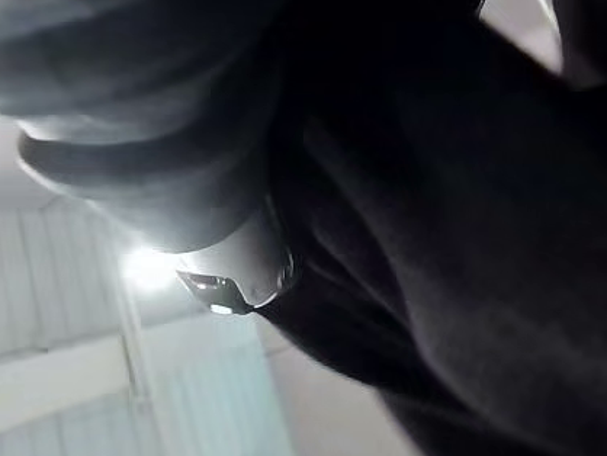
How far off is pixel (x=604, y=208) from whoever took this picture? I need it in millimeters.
78 mm
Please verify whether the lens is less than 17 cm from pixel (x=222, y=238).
yes
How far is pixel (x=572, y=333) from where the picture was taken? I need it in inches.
3.1 in
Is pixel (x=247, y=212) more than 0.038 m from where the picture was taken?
yes
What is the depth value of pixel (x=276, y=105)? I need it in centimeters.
7.6 cm
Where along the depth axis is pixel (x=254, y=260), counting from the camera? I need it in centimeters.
10.1 cm
